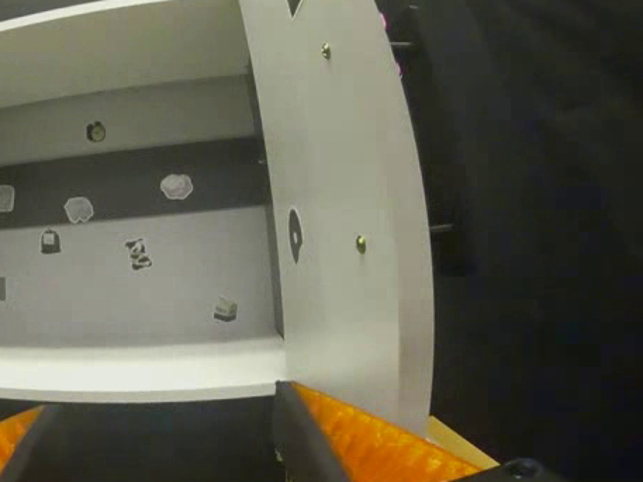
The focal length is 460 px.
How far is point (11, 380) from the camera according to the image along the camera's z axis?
15.17 inches

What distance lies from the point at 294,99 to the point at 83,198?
0.498 m

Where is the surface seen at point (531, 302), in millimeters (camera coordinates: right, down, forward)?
(519, 168, 997)

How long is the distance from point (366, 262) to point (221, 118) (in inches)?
22.14

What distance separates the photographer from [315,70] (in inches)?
9.16

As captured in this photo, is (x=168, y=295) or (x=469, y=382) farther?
(x=469, y=382)

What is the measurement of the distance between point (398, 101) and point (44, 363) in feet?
1.741

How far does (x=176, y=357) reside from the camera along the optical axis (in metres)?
0.537

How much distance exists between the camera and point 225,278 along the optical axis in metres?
0.688

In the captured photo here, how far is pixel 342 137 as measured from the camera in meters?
0.214

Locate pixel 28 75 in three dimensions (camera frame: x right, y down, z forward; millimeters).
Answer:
(-374, -257, 467)

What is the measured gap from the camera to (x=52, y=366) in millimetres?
458

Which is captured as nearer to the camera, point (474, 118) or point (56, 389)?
point (56, 389)

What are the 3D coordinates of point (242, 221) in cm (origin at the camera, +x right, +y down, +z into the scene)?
(-12.3, -3.5, 69.6)

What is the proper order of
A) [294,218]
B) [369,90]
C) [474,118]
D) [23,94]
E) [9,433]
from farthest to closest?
1. [474,118]
2. [23,94]
3. [294,218]
4. [369,90]
5. [9,433]

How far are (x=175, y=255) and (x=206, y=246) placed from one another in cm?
5.1

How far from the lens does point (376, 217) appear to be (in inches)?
7.54

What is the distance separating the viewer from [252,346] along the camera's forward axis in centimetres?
59.2

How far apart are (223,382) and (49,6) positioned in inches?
25.52

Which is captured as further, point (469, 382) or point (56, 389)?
point (469, 382)

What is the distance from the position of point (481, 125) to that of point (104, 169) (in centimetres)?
81.4

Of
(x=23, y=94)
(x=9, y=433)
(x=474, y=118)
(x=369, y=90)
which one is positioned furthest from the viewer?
(x=474, y=118)

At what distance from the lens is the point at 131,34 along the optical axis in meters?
0.442
